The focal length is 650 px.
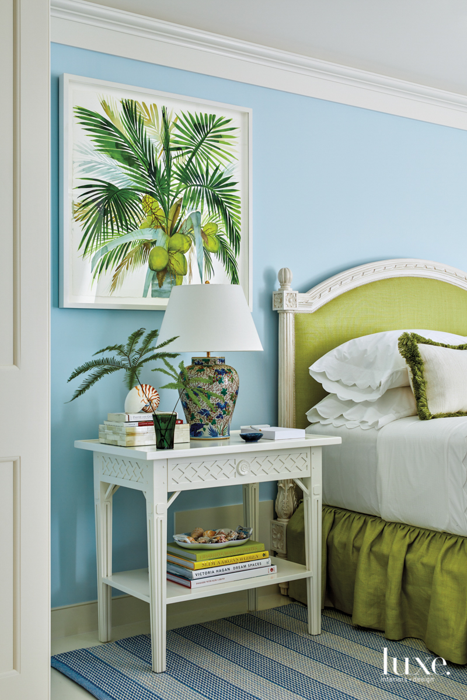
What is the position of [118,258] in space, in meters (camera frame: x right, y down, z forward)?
(-0.46, -0.36, 2.56)

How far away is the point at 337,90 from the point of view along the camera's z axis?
124 inches

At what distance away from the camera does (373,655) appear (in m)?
2.18

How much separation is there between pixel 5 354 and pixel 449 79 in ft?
8.88

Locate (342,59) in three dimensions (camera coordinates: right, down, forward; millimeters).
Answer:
(510, -1352, 3018)

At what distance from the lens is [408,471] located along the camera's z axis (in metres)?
2.34

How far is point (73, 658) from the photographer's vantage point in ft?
7.15

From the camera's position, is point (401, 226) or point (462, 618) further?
point (401, 226)

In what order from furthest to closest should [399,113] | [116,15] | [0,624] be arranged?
[399,113], [116,15], [0,624]

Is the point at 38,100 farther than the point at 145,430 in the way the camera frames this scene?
No

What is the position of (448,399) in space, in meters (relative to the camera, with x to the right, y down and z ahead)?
(0.82, 0.19, 2.47)

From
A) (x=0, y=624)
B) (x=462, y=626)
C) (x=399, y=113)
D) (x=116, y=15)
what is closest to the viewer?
(x=0, y=624)

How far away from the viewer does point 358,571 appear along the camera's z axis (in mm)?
2439

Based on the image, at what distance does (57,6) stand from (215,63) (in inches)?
27.3

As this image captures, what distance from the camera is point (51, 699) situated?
6.30 feet

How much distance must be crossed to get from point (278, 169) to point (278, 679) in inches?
82.0

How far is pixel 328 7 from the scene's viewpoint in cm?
255

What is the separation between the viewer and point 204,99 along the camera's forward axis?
2770 mm

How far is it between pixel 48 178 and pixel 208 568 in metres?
1.33

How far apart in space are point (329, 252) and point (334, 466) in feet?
3.40

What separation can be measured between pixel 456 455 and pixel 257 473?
0.67 m

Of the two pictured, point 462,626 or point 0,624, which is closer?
point 0,624

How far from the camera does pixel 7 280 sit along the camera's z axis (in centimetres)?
167
